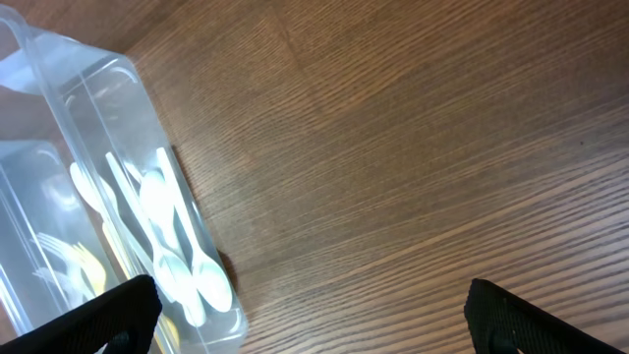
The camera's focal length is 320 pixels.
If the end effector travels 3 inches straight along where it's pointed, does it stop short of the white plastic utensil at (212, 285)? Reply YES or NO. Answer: YES
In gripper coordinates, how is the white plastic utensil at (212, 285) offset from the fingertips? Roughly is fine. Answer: It's 0.10 meters to the left, 0.15 meters down and 0.16 meters forward.
